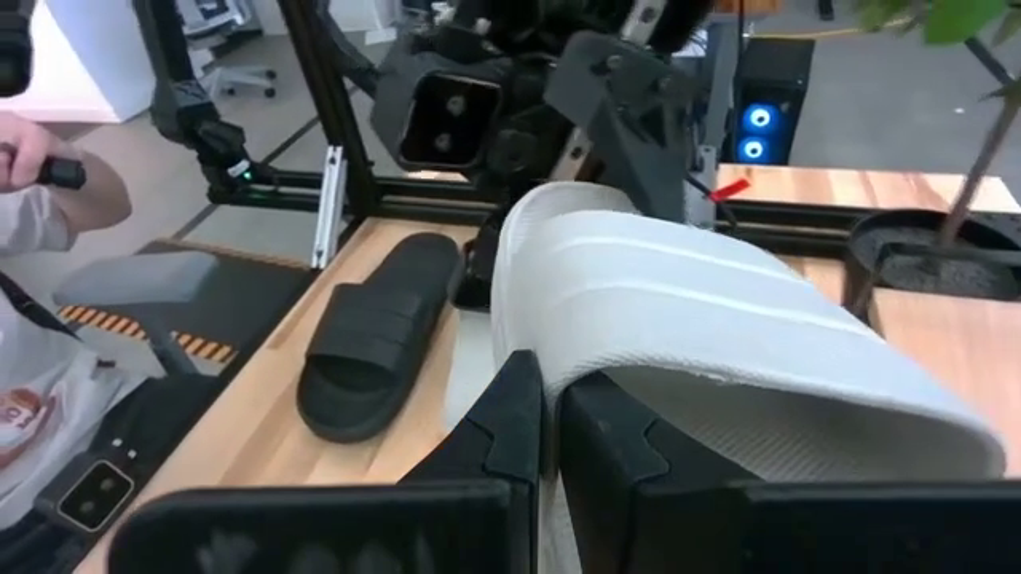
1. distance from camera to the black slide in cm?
45.8cm.
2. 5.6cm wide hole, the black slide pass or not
Nope.
